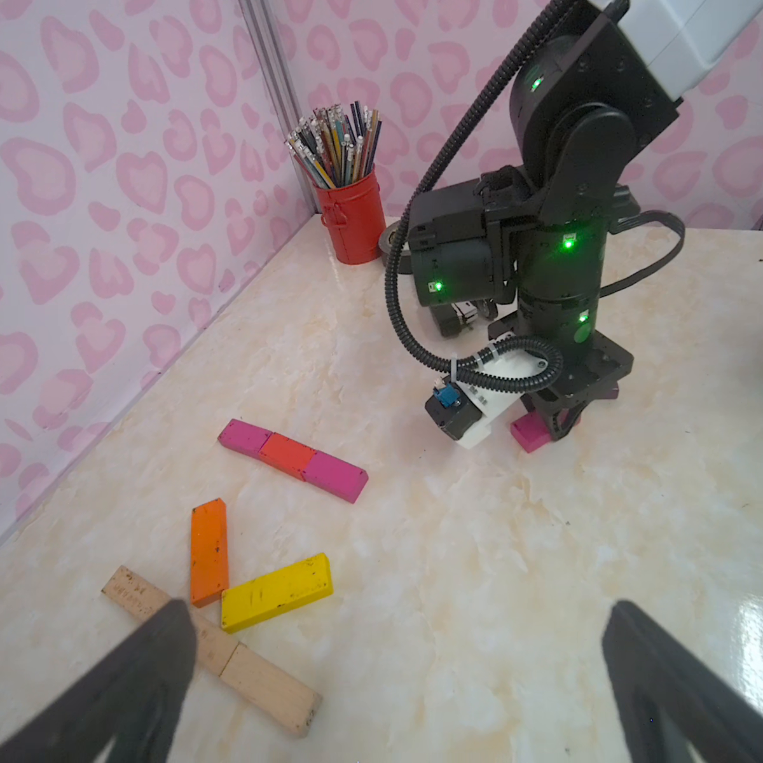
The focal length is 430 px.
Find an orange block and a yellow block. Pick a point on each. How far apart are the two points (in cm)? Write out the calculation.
Orange block: pixel (210, 538), depth ≈ 39.5 cm
Yellow block: pixel (286, 589), depth ≈ 35.0 cm
Offset in the image plane ≈ 8.6 cm
Depth offset = 39.5 - 35.0 = 4.5 cm
Total distance = √(offset in the image plane² + depth offset²) = √(8.6² + 4.5²) = 9.7 cm
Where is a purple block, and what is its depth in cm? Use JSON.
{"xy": [332, 475], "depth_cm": 41.5}
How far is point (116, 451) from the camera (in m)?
0.513
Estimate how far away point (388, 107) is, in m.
0.681
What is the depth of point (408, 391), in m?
0.482
